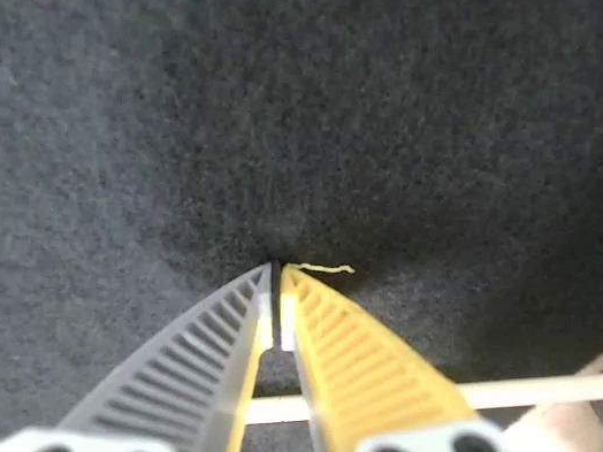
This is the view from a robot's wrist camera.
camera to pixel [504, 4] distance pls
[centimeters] 10.4 cm, roughly.
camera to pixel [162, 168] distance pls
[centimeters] 12.2 cm, roughly.
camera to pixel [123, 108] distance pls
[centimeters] 11.4 cm, roughly.
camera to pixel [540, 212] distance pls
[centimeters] 13.2 cm, roughly.
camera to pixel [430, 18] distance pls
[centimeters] 10.5 cm, roughly.
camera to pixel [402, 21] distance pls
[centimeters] 10.5 cm, roughly.
